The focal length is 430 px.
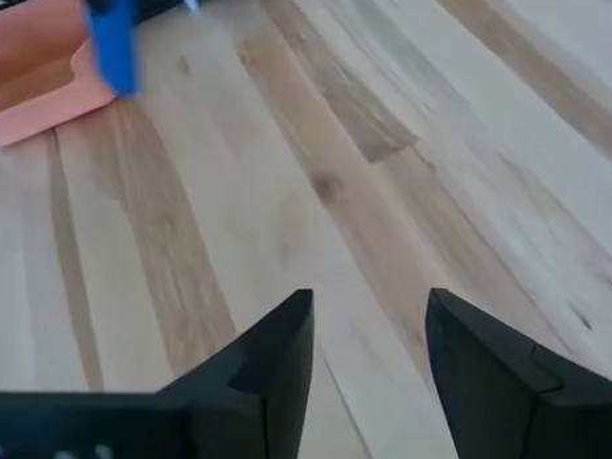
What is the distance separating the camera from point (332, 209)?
29.8cm

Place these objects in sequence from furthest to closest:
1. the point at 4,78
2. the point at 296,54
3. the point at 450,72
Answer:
the point at 4,78 → the point at 296,54 → the point at 450,72

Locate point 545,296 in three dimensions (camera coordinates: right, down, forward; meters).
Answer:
(0.136, 0.038, 0.237)

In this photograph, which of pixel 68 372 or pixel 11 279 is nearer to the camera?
pixel 68 372

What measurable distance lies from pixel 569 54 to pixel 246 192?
0.262 metres

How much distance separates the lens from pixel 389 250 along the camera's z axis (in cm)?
27.4

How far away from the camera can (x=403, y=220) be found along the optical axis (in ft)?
0.922

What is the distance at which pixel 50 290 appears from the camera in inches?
12.66

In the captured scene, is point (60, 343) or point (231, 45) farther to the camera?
point (231, 45)

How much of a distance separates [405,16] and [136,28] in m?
0.273

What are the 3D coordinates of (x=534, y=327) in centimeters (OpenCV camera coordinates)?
(12.7, 5.4, 23.2)

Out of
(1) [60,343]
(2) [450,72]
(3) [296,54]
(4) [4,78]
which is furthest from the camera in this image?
(4) [4,78]

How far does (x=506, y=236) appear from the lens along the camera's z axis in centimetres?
26.0

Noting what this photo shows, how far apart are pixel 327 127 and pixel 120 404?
0.312 m

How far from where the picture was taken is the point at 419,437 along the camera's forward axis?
22.0 cm

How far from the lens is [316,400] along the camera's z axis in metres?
0.242

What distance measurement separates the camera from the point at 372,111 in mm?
331

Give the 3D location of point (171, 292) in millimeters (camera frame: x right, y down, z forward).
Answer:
(-90, 43, 297)

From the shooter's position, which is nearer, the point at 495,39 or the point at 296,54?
the point at 495,39

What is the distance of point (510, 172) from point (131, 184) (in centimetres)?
28.4

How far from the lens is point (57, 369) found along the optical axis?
28.9 centimetres

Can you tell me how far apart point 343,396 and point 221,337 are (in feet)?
0.277

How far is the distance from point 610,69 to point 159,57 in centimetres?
38.3
